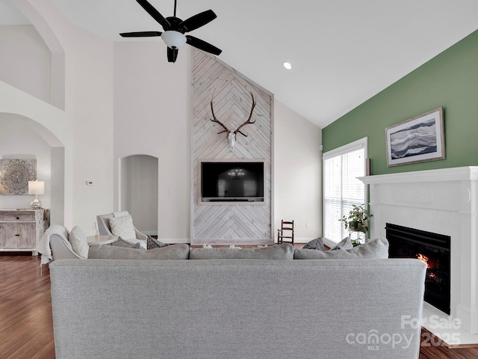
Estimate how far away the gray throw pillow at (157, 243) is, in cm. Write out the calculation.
Opposite edges: (146, 244), (169, 244)
Physical size ≈ 17.7 cm
Apparent size = 169 - 146 = 23 px
Focal length ≈ 280 px
Distance from the camera = focal length · physical size / apparent size = 280 · 17.7 / 23 = 215.5 cm
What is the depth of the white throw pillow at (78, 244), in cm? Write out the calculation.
Opposite edges: (73, 227), (86, 258)
Physical size ≈ 38.2 cm
Apparent size = √((86 - 73)² + (258 - 227)²) = 34 px
Distance from the camera = focal length · physical size / apparent size = 280 · 38.2 / 34 = 314.6 cm
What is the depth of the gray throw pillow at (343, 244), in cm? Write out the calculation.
Opposite edges: (330, 250), (351, 242)
Physical size ≈ 17.0 cm
Apparent size = √((351 - 330)² + (250 - 242)²) = 22 px
Distance from the camera = focal length · physical size / apparent size = 280 · 17.0 / 22 = 216.4 cm
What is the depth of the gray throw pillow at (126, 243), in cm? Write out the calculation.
Opposite edges: (111, 243), (141, 247)
Physical size ≈ 22.6 cm
Apparent size = √((141 - 111)² + (247 - 243)²) = 30 px
Distance from the camera = focal length · physical size / apparent size = 280 · 22.6 / 30 = 210.9 cm
